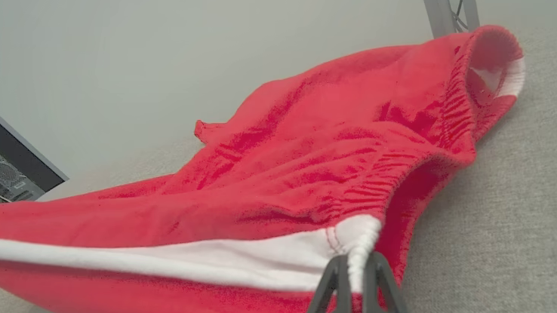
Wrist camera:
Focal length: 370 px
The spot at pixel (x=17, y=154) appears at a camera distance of 1.73 m.
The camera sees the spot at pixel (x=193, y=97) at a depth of 0.82 m.
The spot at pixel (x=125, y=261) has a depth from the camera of 0.16 m.
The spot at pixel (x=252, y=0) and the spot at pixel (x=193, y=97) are 0.24 m apart.
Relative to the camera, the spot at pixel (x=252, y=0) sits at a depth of 0.67 m.
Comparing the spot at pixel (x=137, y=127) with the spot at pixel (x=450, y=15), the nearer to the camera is the spot at pixel (x=450, y=15).
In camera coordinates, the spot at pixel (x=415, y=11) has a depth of 0.59 m.
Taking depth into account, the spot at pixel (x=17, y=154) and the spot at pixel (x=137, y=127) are 1.10 m apart.
